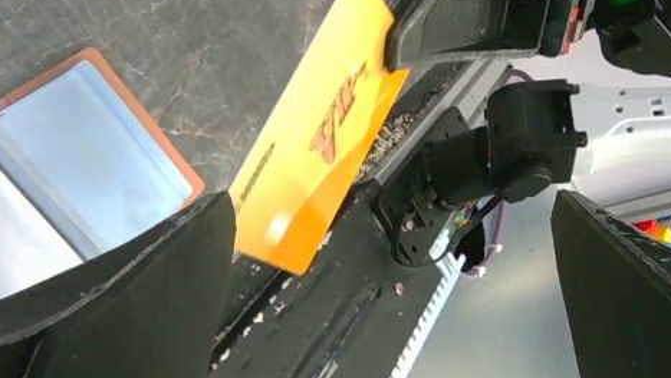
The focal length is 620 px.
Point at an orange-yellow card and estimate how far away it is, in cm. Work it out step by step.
Pixel: (295, 178)
Opposite edges: (254, 256), (386, 5)
Size in the image = √((386 - 254)² + (256 - 5)²) = 284 px
Physical size ≈ 8.4 cm
Depth = focal length · physical size / size in the image = 620 · 8.4 / 284 = 18.3 cm
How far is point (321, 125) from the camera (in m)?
0.182
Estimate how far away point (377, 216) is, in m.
0.509
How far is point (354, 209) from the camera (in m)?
0.491
